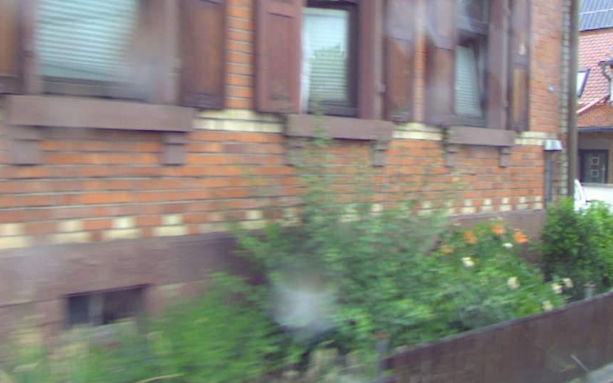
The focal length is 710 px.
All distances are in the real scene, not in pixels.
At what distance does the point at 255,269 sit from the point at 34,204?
1754 mm

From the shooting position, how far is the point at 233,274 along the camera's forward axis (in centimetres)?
500

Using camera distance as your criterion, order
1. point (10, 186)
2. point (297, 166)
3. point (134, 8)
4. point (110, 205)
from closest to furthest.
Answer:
point (10, 186), point (110, 205), point (134, 8), point (297, 166)

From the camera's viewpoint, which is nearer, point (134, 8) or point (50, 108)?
point (50, 108)

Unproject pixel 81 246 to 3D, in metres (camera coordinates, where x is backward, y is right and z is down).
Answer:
(-4.20, -1.37, 0.32)

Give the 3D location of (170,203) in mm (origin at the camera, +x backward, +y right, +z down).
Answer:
(-4738, -917, 78)

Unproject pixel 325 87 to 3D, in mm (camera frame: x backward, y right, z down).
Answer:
(-6382, 153, -888)

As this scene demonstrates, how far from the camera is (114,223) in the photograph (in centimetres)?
440

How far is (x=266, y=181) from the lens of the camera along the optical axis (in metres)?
5.26

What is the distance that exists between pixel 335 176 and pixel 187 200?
1.14m

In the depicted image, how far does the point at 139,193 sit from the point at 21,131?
918 millimetres

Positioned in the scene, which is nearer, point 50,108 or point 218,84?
point 50,108

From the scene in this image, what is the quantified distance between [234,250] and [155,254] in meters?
0.69

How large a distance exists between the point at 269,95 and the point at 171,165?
3.27ft

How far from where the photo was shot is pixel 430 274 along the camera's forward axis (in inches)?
198

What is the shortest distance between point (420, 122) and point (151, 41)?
3044mm

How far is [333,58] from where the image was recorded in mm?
6405

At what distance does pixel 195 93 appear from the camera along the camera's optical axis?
4.78 meters

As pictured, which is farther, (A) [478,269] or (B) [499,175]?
(B) [499,175]

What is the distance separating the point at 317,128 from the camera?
5.64m

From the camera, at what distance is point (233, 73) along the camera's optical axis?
514cm

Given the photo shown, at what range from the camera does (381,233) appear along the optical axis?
4.89 meters

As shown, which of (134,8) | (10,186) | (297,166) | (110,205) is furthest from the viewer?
(297,166)
